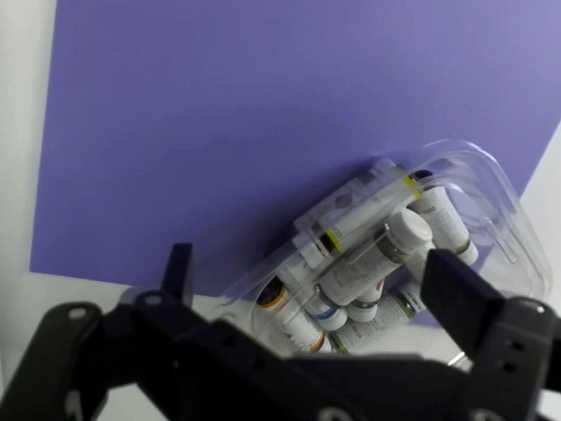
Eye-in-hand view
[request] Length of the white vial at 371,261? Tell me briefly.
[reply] Approximately 7.6 cm.
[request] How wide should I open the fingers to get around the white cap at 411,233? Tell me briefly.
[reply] My estimate is 2.3 cm.
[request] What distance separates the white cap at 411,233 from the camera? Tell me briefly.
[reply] It's about 23.5 cm away.
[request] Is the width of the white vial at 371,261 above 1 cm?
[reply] yep
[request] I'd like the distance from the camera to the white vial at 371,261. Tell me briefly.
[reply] Its depth is about 25.0 cm.
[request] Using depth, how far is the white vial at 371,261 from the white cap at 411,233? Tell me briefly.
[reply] Best guess: 2.8 cm.
